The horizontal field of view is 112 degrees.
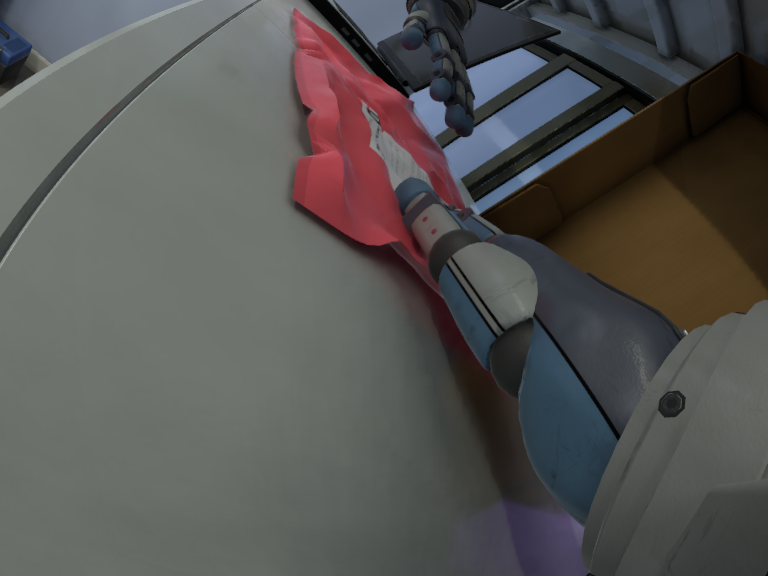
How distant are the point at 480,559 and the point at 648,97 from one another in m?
1.004

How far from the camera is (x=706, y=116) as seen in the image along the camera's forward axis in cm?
37.9

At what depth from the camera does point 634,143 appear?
413 mm

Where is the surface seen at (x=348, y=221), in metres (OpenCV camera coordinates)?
(-0.009, -0.017, 0.097)

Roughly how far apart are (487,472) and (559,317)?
48 millimetres

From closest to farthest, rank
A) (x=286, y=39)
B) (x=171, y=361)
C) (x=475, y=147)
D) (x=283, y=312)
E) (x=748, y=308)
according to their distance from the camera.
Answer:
(x=171, y=361), (x=283, y=312), (x=286, y=39), (x=748, y=308), (x=475, y=147)

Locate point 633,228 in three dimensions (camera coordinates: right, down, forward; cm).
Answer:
(31.5, -7.5, 42.3)

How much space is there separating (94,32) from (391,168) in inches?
81.79

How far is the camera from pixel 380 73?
0.495 m

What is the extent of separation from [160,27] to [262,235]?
6.4 cm

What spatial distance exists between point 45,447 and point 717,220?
1.797 ft

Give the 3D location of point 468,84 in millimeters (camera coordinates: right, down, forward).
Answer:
(64, -154, 266)

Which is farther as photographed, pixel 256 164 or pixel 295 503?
pixel 256 164

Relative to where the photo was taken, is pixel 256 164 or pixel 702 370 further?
pixel 256 164

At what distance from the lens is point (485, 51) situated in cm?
50.7

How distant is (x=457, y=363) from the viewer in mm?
119

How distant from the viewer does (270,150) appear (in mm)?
88

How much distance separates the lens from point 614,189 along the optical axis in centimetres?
46.5

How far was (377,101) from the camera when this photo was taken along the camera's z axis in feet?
0.862

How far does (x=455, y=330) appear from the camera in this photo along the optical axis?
0.136 m

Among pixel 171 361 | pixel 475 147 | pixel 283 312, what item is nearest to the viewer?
pixel 171 361

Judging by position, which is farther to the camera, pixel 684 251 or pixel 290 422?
pixel 684 251

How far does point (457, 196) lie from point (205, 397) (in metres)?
0.259
